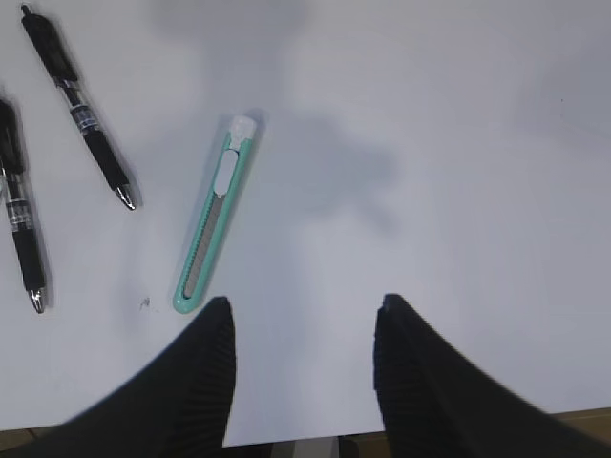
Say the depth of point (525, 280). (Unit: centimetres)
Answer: Roughly 28.4 cm.
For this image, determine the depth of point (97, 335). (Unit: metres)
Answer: It's roughly 0.305 m from the lens.
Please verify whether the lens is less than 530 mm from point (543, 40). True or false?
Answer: True.
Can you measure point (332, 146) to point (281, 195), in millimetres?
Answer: Best guess: 44 mm.
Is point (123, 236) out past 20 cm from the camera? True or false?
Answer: True.
